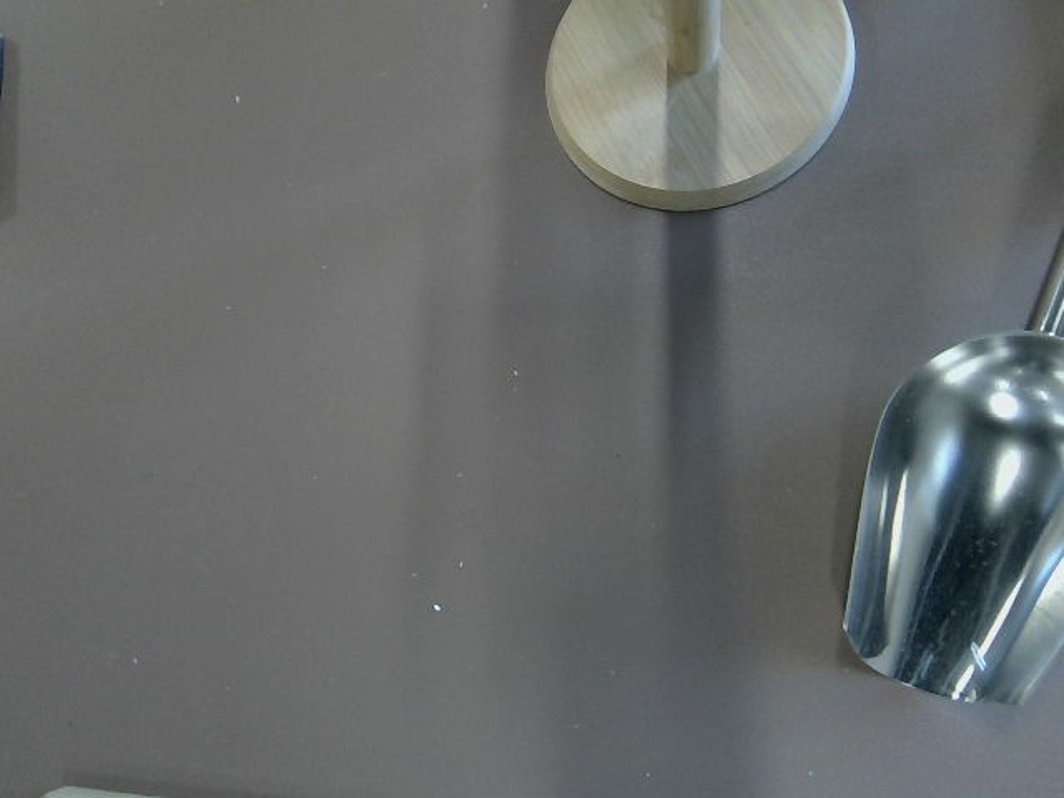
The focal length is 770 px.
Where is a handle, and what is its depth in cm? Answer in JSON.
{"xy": [685, 32], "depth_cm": 35.2}
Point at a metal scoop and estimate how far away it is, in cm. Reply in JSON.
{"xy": [955, 607], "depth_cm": 30.2}
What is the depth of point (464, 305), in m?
0.394
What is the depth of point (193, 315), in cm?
42.9
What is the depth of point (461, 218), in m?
0.404
